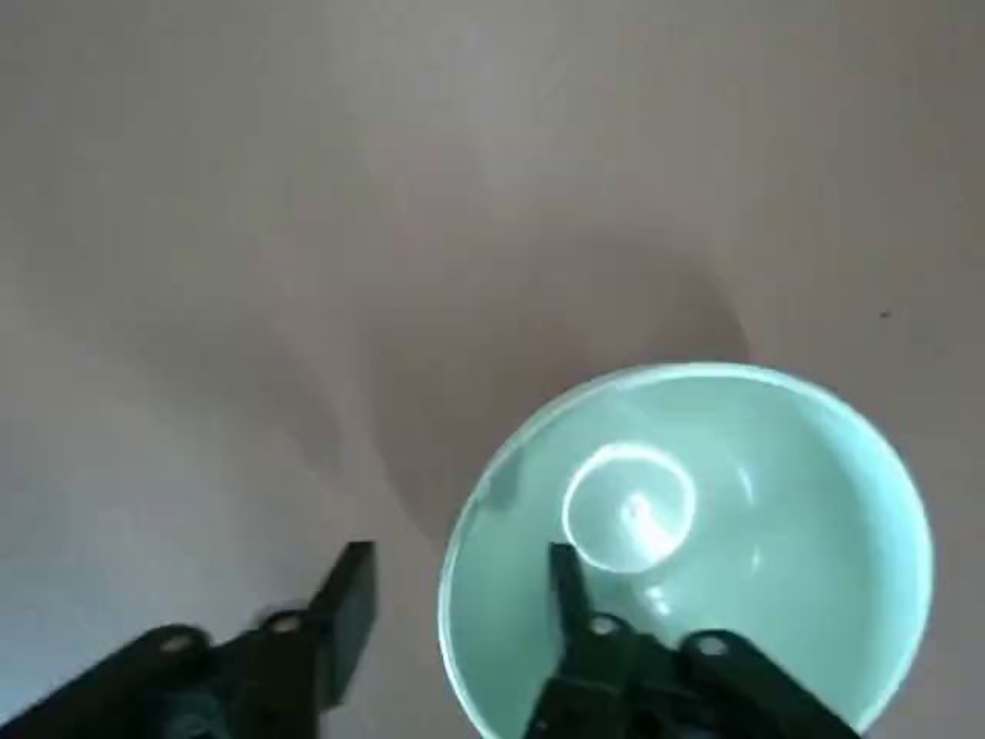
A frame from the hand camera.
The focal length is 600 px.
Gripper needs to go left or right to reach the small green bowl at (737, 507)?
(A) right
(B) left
(A) right
